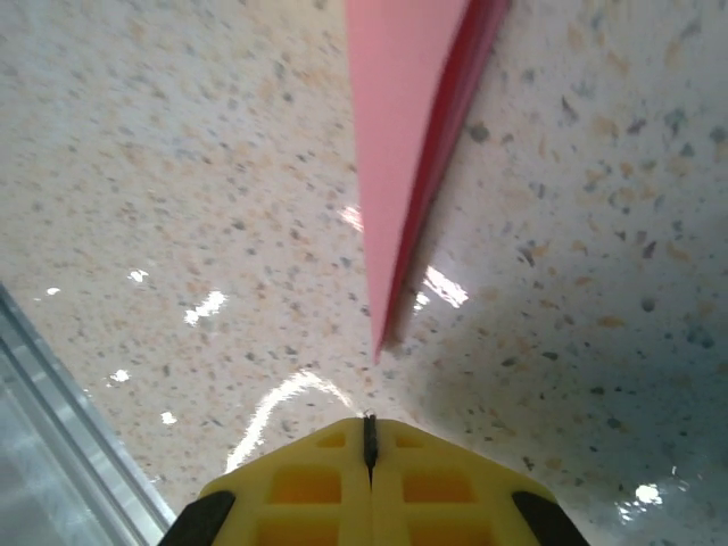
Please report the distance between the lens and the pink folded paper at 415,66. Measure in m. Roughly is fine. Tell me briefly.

Roughly 0.08 m from the viewpoint.

